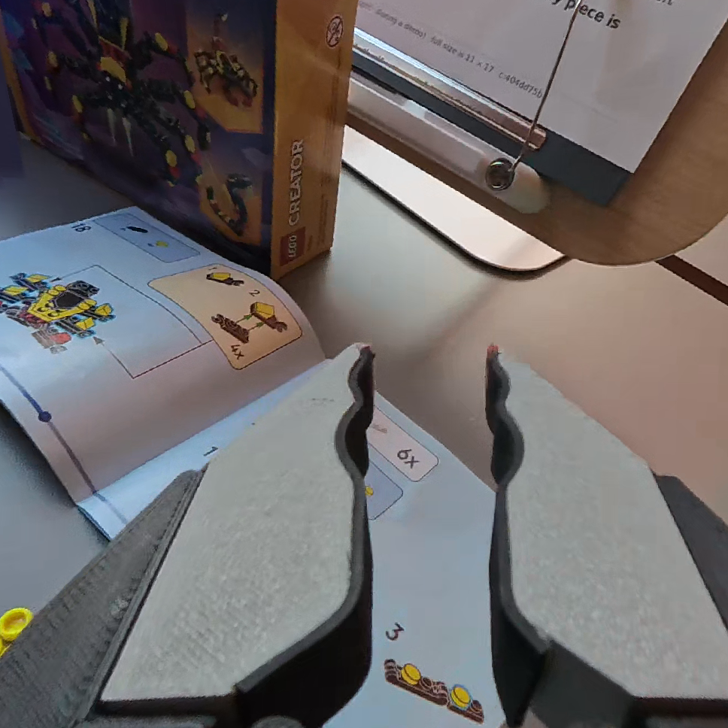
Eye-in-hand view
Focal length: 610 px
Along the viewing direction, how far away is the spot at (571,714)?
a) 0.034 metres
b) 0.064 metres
b) 0.064 metres
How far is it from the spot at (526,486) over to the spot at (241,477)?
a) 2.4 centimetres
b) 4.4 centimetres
b) 4.4 centimetres
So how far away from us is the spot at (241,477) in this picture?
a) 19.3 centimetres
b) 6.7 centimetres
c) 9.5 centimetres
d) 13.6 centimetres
c) 9.5 centimetres
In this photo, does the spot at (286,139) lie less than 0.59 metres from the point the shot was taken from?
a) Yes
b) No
a) Yes
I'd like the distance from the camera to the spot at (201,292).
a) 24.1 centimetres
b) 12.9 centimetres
a) 24.1 centimetres
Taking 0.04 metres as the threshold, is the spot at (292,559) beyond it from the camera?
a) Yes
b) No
a) Yes
